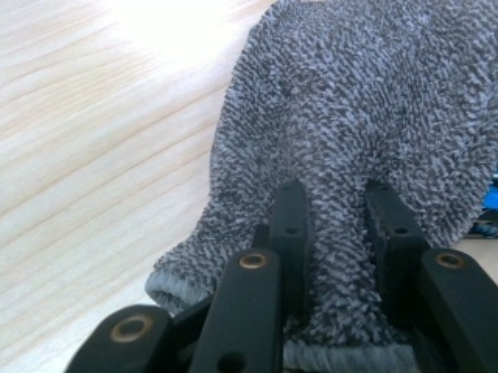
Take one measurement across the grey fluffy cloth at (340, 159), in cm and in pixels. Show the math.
Physical size ~ 8.7 cm
Edge pixels: (223, 112), (477, 215)
Size in the image = sqrt((477 - 223)**2 + (215 - 112)**2) = 274 px
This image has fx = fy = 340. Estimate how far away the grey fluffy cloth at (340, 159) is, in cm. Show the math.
Depth = focal length * physical size / size in the image = 340 * 8.7 / 274 = 10.8 cm
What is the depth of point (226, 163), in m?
0.111
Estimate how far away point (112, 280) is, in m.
0.117
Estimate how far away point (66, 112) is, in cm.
14.1
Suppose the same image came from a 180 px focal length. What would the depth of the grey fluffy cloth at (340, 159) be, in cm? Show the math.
Depth = focal length * physical size / size in the image = 180 * 8.7 / 274 = 5.7 cm
